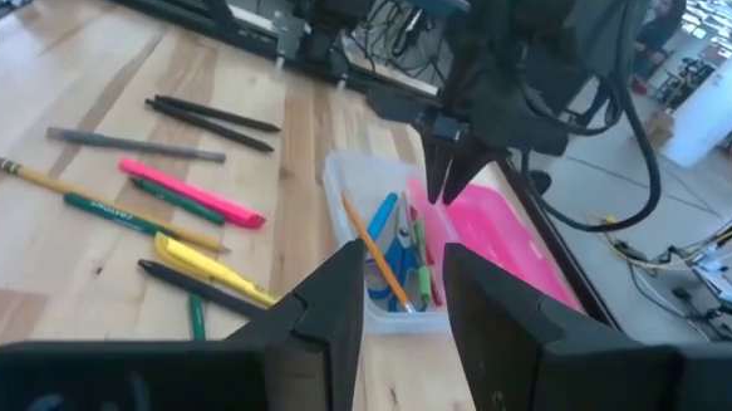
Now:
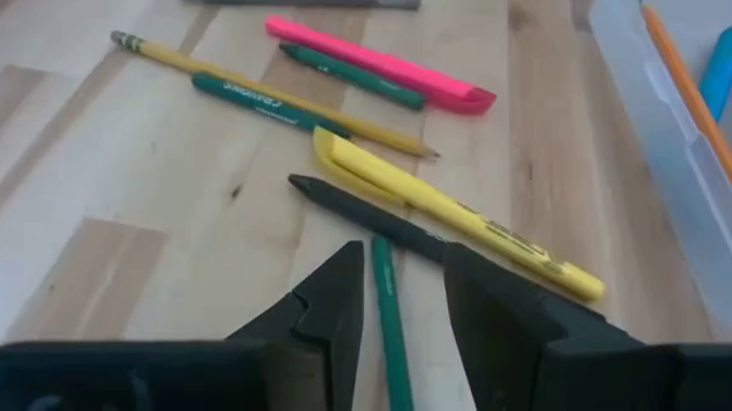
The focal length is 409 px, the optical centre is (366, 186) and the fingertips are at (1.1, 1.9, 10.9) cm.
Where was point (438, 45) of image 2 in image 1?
[235, 186]
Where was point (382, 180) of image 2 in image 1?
[198, 264]
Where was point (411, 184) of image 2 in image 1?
[215, 266]
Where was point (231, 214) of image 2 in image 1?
[96, 283]
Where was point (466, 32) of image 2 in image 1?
[253, 179]
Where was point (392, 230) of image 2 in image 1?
[202, 291]
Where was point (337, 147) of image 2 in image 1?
[170, 245]
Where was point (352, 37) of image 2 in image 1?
[179, 177]
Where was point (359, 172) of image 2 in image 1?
[184, 259]
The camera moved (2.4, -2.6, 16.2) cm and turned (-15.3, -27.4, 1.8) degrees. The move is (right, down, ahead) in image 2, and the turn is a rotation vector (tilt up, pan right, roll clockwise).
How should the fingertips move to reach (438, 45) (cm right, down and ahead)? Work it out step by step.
Same point in image 1: (235, 186)
Lens distortion: small
Corrected for the turn = (235, 186) rotated by (15.3, 27.4, -1.8) degrees = (434, 75)
Parallax in y = 75 − 45 = 30 px
Pixels from centre = 75 − 186 = -111 px
Depth = (focal length × move down − pixels from centre × move ahead) ÷ parallax = (409 × (-2.6) − (-111) × 16.2) ÷ 30 = (-1063.4 − (-1798.2)) ÷ 30 = 734.8 ÷ 30 = 24.5 cm
Right of the camera = (x − centre x) × depth ÷ focal length = (438 − 366) × 24.5 ÷ 409 = 4.3 cm
Down from the camera = (y − centre y) × depth ÷ focal length = (45 − 186) × 24.5 ÷ 409 = -8.4 cm
Offset = (right, down, depth) − fingertips = (4.3, -8.4, 24.5) − (1.1, 1.9, 10.9) = (3.2, -10.3, 13.6) cm
Is that point where the fingertips would close? no
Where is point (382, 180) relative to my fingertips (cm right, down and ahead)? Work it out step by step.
Same point in image 1: (198, 264)
Lens distortion: small
Corrected for the turn = (198, 264) rotated by (15.3, 27.4, -1.8) degrees = (405, 152)
Parallax in y = 152 − 180 = -28 px
Pixels from centre = 152 − 186 = -34 px
Depth = (focal length × move down − pixels from centre × move ahead) ÷ parallax = (409 × (-2.6) − (-34) × 16.2) ÷ (-28) = (-1063.4 − (-550.8)) ÷ (-28) = -512.6 ÷ (-28) = 18.3 cm
Right of the camera = (x − centre x) × depth ÷ focal length = (382 − 366) × 18.3 ÷ 409 = 0.7 cm
Down from the camera = (y − centre y) × depth ÷ focal length = (180 − 186) × 18.3 ÷ 409 = -0.3 cm
Offset = (right, down, depth) − fingertips = (0.7, -0.3, 18.3) − (1.1, 1.9, 10.9) = (-0.4, -2.2, 7.4) cm
Is that point where the fingertips would close? no
